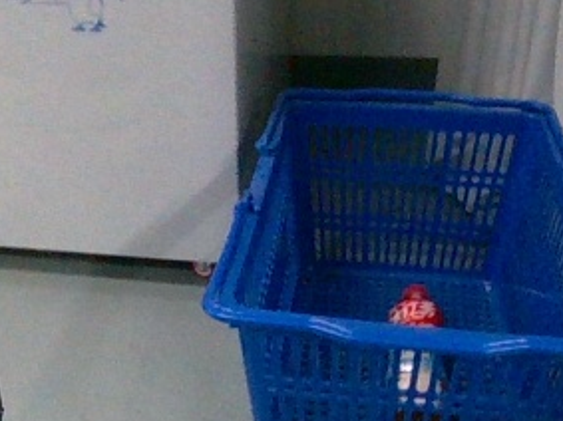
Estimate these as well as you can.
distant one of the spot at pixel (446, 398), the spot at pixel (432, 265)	the spot at pixel (432, 265)
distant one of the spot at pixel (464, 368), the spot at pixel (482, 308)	the spot at pixel (482, 308)
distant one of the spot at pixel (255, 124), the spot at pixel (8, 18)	the spot at pixel (255, 124)
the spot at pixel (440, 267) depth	0.999 meters
